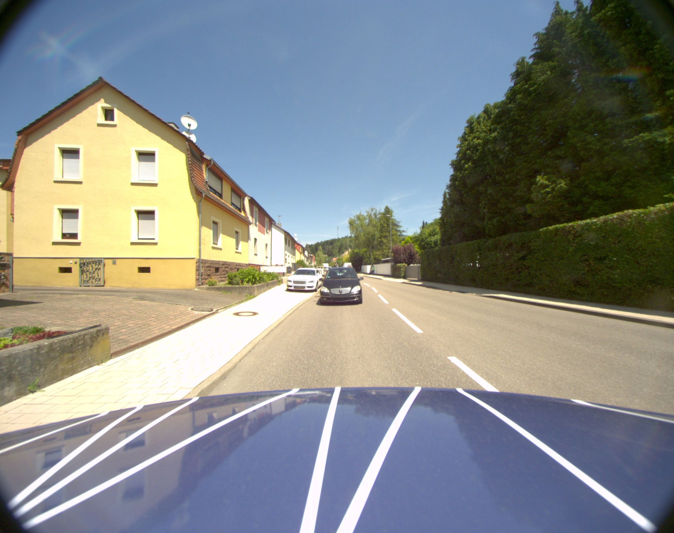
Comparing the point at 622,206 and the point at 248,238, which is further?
the point at 248,238

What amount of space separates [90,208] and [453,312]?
16465 millimetres

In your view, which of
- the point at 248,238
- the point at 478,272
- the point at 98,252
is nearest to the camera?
the point at 98,252

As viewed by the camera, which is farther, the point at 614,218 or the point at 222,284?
the point at 222,284

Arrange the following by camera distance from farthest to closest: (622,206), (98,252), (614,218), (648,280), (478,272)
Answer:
(478,272), (98,252), (622,206), (614,218), (648,280)

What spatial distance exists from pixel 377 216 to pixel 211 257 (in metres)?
45.1

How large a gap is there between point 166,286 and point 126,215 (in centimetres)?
386

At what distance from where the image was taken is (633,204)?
7777 mm

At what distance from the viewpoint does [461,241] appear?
17.0 m

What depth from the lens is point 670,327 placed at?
17.4ft

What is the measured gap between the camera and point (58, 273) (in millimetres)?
11027

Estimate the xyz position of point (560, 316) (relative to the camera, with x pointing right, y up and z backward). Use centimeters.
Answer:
(668, -143, -712)

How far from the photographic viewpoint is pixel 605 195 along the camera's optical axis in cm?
825

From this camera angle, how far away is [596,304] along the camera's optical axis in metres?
7.91

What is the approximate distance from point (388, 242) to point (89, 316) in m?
39.2

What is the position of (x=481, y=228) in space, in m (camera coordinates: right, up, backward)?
(8.81, 2.49, -14.57)

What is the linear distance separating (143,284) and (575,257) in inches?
701

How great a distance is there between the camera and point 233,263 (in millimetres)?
16377

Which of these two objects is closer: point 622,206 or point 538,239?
point 622,206

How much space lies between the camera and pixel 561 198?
32.7 ft

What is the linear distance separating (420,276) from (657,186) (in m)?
16.7

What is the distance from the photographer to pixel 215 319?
7.14 metres

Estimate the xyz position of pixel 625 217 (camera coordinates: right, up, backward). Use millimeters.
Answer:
(8548, 1529, -7052)
